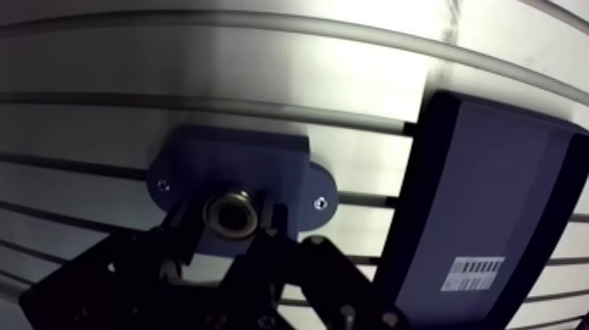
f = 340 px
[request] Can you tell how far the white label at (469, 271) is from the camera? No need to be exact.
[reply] 0.23m
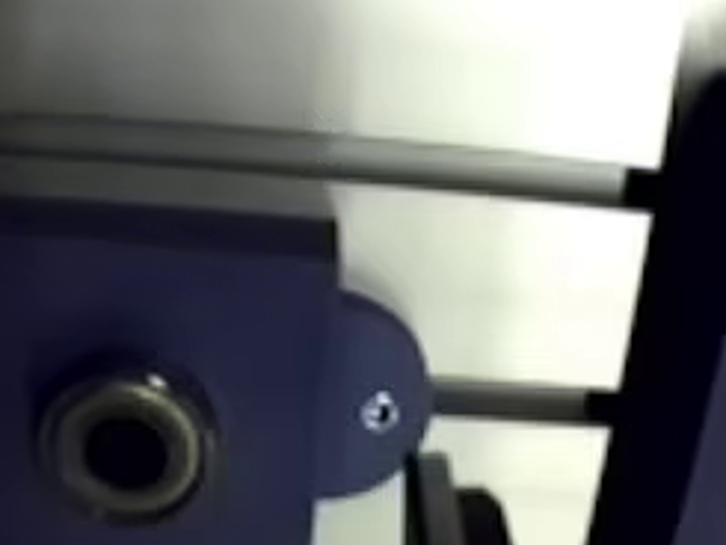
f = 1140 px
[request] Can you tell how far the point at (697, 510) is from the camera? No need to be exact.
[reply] 0.25m
